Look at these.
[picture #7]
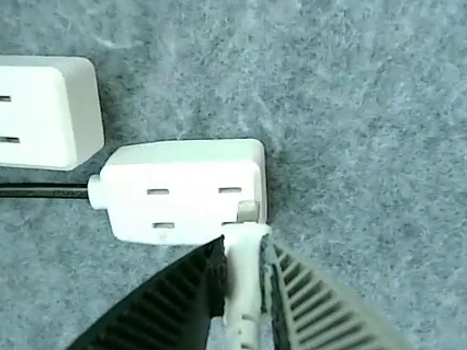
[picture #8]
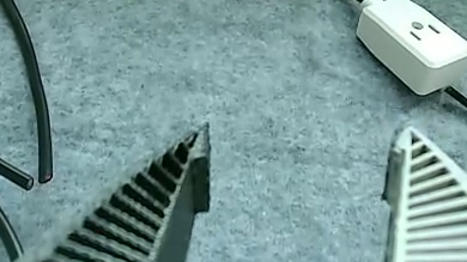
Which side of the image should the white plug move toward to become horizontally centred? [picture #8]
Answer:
left
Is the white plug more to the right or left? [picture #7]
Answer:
left
